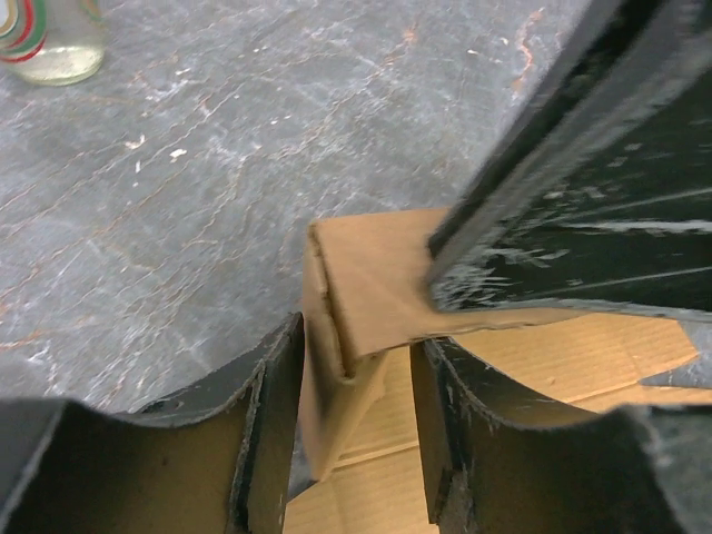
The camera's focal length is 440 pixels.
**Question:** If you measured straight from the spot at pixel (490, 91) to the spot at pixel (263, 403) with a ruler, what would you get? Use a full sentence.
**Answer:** The distance separating the spot at pixel (490, 91) and the spot at pixel (263, 403) is roughly 33.6 cm.

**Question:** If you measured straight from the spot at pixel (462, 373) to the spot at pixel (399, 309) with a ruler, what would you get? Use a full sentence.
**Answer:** The distance separating the spot at pixel (462, 373) and the spot at pixel (399, 309) is roughly 2.9 cm.

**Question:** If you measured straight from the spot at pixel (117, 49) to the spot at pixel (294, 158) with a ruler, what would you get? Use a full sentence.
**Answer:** The distance separating the spot at pixel (117, 49) and the spot at pixel (294, 158) is roughly 14.7 cm.

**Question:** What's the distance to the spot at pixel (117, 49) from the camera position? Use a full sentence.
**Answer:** The distance between the lens and the spot at pixel (117, 49) is 28.9 cm.

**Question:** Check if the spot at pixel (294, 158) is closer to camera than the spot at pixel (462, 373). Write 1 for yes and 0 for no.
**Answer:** 0

